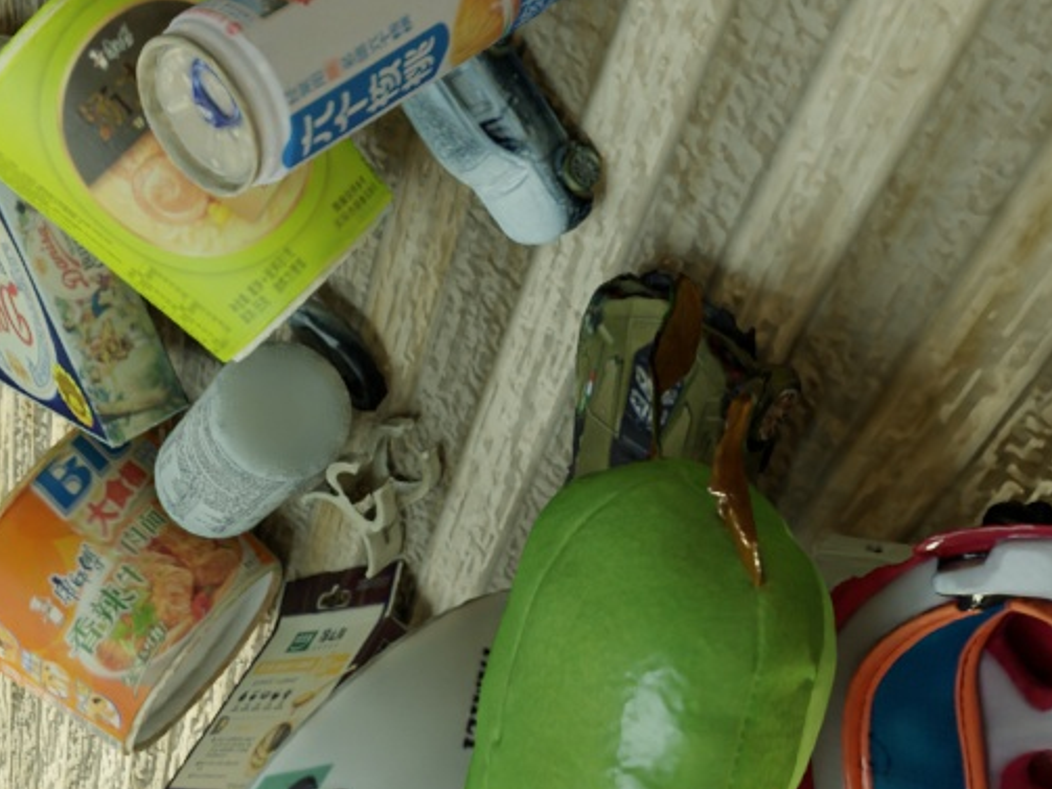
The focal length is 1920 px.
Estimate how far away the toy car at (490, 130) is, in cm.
62.3
